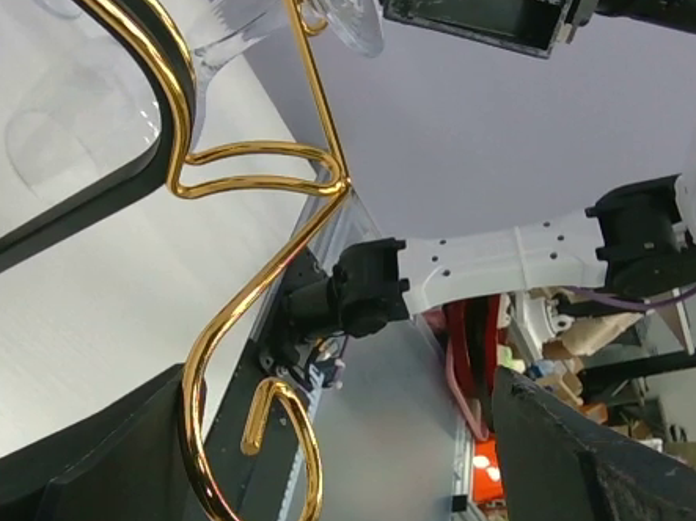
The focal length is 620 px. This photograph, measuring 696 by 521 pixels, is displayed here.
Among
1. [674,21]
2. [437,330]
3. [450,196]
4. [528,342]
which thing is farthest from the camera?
[528,342]

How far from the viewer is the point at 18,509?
0.216 ft

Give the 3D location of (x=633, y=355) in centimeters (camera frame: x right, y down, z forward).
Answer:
(224.7, 75.1, 479.2)

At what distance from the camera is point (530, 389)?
0.12 metres

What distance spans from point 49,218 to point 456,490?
35.44 inches

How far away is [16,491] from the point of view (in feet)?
0.23

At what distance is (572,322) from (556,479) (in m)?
1.56

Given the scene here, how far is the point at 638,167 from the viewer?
85.4 centimetres

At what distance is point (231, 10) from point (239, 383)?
1.082 ft

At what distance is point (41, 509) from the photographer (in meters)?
0.07

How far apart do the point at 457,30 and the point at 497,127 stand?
58.9cm

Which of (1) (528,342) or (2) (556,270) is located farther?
(1) (528,342)

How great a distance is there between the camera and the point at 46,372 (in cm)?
41.1

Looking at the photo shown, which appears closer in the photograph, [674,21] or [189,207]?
[674,21]

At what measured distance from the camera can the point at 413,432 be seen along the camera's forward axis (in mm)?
904

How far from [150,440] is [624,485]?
7.7 centimetres

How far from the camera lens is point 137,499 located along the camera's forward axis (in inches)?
3.96

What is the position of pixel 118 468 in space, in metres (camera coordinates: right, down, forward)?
(-0.036, 0.033, 0.093)

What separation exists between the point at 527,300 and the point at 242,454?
111.0 cm

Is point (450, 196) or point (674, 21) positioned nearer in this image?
point (674, 21)

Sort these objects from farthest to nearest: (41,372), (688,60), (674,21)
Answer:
1. (688,60)
2. (41,372)
3. (674,21)

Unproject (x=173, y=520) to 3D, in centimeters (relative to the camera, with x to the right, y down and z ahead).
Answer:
(-3.6, 5.3, 12.1)

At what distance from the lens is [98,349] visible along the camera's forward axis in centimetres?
45.5
